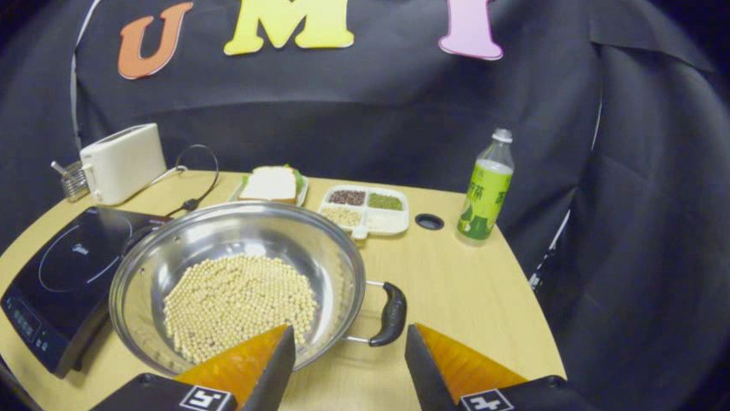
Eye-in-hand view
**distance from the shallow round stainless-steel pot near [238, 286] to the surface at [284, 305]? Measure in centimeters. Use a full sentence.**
The segment joining the shallow round stainless-steel pot near [238, 286] and the surface at [284, 305] has a length of 6.4 centimetres.

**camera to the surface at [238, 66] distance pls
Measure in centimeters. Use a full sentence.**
The surface at [238, 66] appears at a camera distance of 60.9 centimetres.

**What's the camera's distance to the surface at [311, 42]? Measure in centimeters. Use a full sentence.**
The distance from the camera to the surface at [311, 42] comes out to 58.8 centimetres.

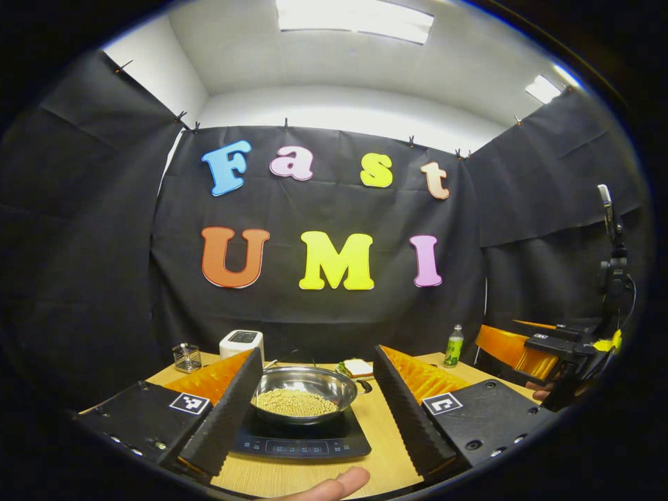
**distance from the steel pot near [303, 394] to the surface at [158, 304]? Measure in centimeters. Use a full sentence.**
The segment joining the steel pot near [303, 394] and the surface at [158, 304] has a length of 81.0 centimetres.

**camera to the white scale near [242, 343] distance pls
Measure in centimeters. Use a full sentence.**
The white scale near [242, 343] appears at a camera distance of 61.3 centimetres.

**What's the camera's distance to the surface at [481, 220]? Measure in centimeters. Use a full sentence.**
The distance from the camera to the surface at [481, 220] comes out to 107.6 centimetres.

